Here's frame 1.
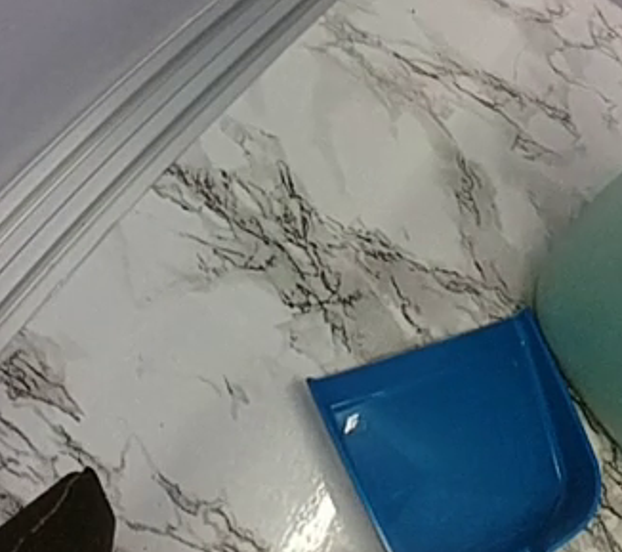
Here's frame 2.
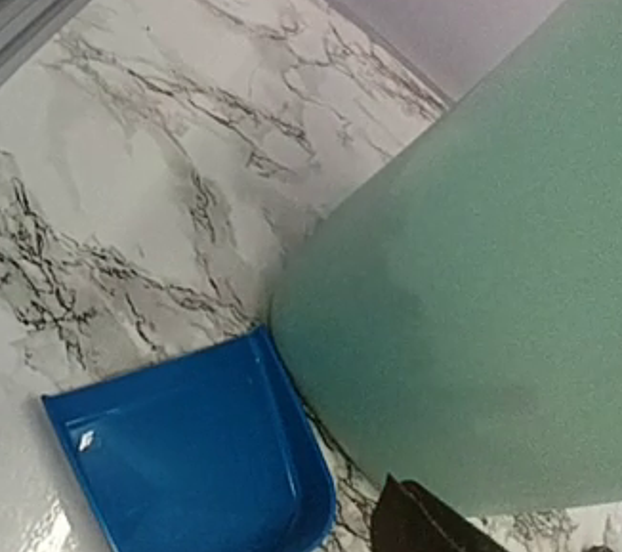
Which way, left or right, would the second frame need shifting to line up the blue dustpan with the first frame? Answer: Right
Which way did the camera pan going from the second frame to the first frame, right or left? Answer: Left
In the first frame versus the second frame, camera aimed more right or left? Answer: Left
